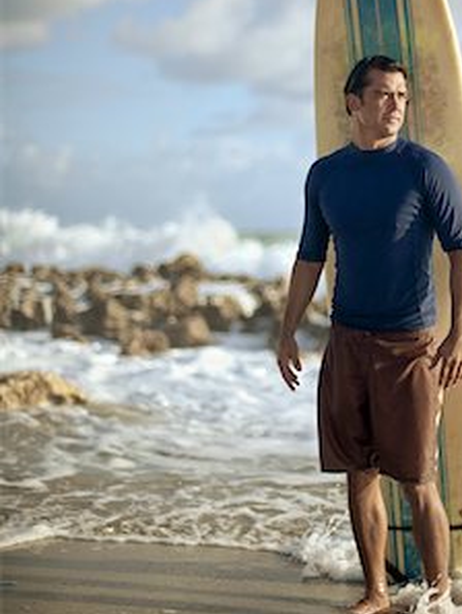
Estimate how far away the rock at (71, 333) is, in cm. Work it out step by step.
Endpoints: (50, 332), (86, 337)
Real size: about 35.9 cm
Size in pixels = sqrt((86 - 50)^2 + (337 - 332)^2) = 36 px
Focal length: about 1010 px
Distance from the camera = focal length * real size / size in pixels = 1010 * 35.9 / 36 = 1007.2 cm
